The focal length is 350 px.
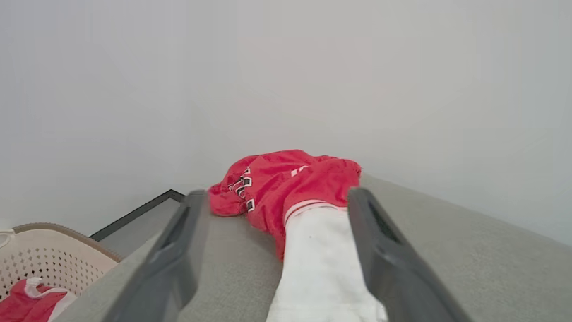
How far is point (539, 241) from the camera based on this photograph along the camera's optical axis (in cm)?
45.3

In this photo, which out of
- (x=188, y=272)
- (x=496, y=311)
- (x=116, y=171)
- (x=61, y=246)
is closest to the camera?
(x=188, y=272)

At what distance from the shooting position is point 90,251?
0.633 meters

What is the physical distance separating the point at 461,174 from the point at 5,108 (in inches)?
31.91

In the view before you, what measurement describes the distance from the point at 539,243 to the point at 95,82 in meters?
0.803

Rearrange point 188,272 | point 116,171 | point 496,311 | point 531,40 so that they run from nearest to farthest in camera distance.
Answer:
point 188,272
point 496,311
point 531,40
point 116,171

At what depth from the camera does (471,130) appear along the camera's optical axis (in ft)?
2.012

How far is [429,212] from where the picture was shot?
1.577 ft

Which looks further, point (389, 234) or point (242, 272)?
point (242, 272)

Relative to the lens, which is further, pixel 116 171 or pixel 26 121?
pixel 116 171

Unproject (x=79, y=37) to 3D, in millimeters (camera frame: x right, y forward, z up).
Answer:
(-392, 635, 234)

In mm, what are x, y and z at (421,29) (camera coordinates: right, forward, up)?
(233, 587, 227)

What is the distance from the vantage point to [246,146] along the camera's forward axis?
31.99 inches

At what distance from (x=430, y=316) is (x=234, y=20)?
741mm

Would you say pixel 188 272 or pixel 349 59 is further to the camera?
pixel 349 59

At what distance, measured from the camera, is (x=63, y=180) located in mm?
699

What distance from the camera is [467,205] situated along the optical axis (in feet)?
2.158

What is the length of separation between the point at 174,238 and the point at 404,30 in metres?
0.614

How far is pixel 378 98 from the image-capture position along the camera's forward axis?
654 millimetres

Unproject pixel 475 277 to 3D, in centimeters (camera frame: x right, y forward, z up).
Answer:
(19.7, 36.6, -12.2)

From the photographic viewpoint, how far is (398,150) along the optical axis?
26.48 inches

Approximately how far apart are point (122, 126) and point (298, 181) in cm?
59.1

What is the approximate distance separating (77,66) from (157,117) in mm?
245
